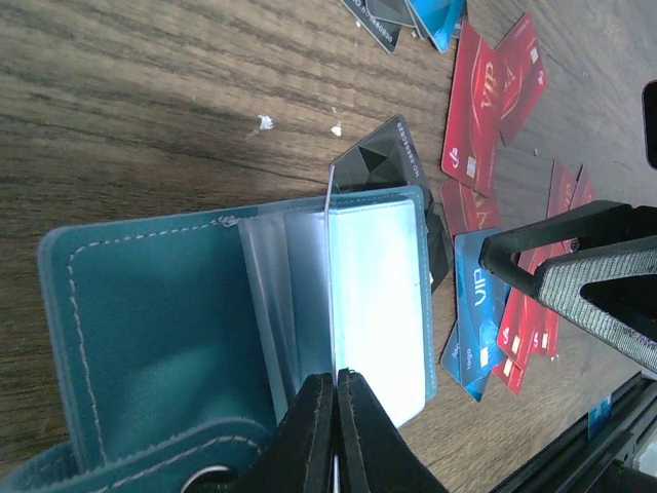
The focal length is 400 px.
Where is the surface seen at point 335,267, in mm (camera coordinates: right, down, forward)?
(1, 6, 136)

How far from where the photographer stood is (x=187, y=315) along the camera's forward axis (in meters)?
0.11

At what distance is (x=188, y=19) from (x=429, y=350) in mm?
157

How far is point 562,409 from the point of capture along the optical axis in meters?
0.34

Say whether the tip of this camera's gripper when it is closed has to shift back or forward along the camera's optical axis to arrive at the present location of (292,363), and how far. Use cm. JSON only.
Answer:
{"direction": "forward", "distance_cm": 4.0}

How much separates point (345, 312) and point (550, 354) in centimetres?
24.6

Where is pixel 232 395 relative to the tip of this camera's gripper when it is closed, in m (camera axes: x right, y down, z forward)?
(-0.032, 0.011, 0.031)

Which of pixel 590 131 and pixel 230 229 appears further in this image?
pixel 590 131

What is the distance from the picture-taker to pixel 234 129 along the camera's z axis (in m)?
0.13

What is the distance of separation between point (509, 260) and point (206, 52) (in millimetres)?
152

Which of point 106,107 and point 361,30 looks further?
point 361,30

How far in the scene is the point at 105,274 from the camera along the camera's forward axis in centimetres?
9.9

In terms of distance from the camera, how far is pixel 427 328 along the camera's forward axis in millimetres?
180

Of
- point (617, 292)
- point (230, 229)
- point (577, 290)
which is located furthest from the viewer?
point (617, 292)

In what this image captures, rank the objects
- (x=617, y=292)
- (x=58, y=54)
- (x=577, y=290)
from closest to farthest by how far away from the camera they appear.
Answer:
1. (x=58, y=54)
2. (x=577, y=290)
3. (x=617, y=292)

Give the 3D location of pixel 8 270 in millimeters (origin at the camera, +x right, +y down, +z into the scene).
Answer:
(-75, 5, 92)

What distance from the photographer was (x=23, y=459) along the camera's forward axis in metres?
0.10

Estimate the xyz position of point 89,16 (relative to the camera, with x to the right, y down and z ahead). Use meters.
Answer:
(-0.062, -0.059, 0.101)

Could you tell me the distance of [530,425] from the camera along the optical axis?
29.4cm

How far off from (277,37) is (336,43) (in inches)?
1.11

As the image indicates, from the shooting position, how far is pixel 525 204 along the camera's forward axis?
0.901 feet

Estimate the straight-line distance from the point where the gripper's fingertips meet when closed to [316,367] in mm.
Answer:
38

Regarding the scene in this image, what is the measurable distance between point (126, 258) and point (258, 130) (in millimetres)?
60

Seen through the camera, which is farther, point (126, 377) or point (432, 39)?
point (432, 39)

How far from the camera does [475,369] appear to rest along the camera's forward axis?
0.23 meters

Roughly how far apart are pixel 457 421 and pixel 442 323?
61 millimetres

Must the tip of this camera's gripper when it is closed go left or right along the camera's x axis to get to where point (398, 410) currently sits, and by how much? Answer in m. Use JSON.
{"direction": "right", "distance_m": 0.027}
